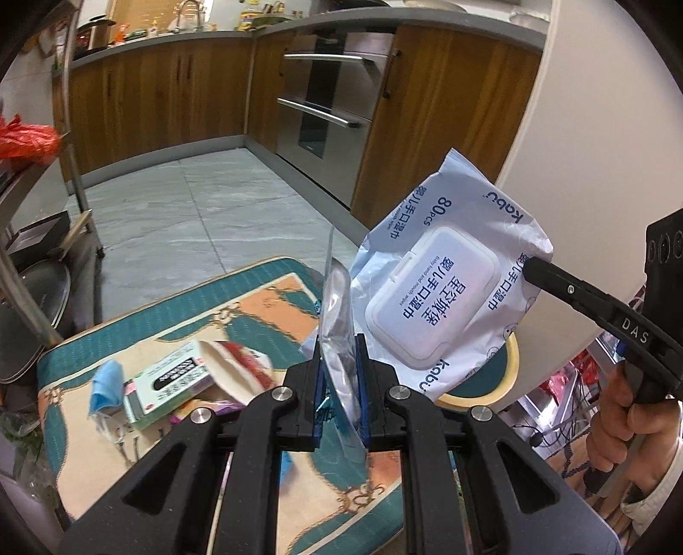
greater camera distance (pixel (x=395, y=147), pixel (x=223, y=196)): pixel (x=223, y=196)
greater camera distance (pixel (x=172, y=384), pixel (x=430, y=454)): pixel (x=172, y=384)
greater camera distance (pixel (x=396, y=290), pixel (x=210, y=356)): pixel (x=210, y=356)
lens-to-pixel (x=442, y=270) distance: 17.0 centimeters
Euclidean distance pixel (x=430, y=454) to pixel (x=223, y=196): 115.9 centimeters
